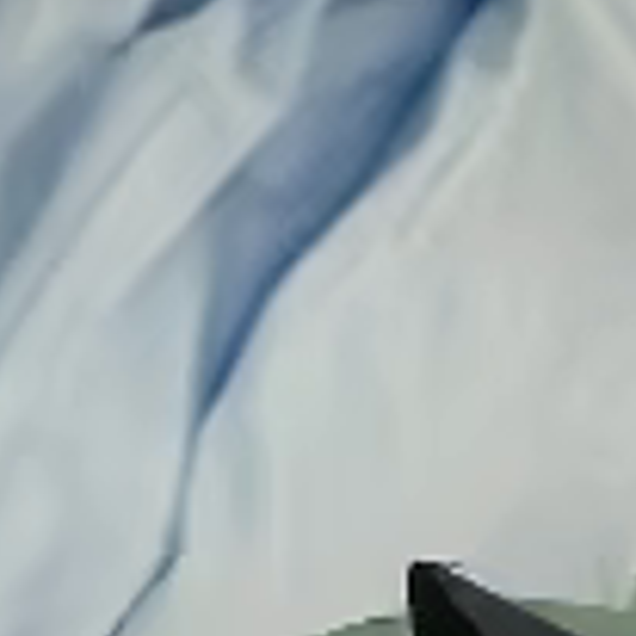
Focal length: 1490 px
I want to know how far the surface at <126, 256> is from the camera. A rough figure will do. about 263 millimeters
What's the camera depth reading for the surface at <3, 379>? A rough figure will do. about 255 millimeters
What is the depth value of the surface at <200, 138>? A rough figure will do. about 263 millimeters
